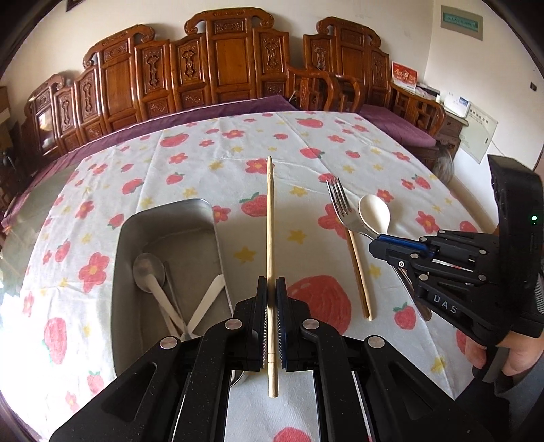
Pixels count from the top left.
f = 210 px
Which is closer: the point at <409, 298>, the point at <382, 72>? Answer in a sentence. That's the point at <409, 298>.
Along the viewing direction, how far away is the point at <216, 130>? Answer in a sentence. It's roughly 0.496 meters from the lens.
Report the depth value at the point at <377, 191>. Answer in a sentence. It's roughly 0.347 meters from the lens.
What distance separates the point at <323, 318> from the camera? Answer in a sentence. It's 0.205 meters away.
How far is the point at <165, 287> from me, looking through this camera? Tell me briefly. 0.220 meters or so.
Depth to the point at <405, 268>, please. Answer in a sentence. The point at <405, 268> sits about 0.143 meters away.
